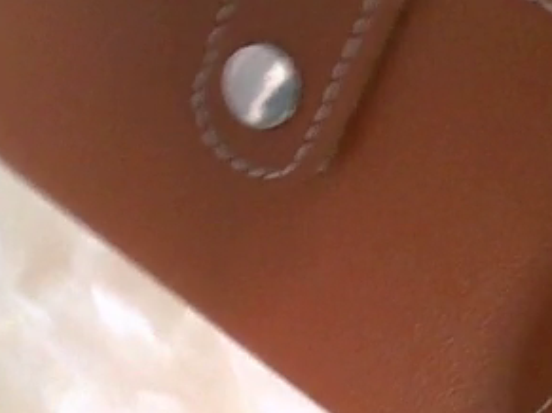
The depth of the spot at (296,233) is 104 mm.
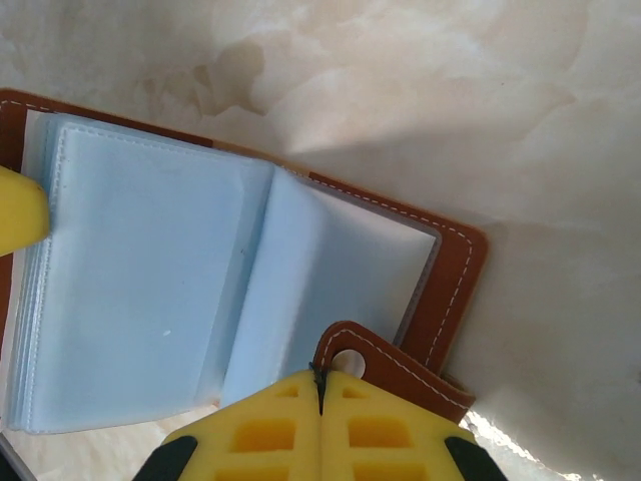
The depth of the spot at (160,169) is 107 mm.
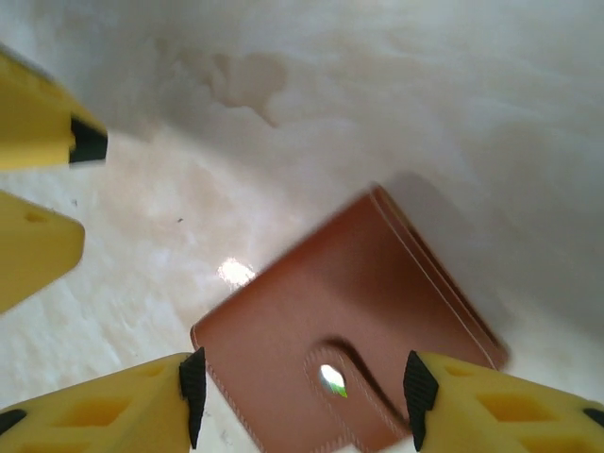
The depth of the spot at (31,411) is 63 mm.
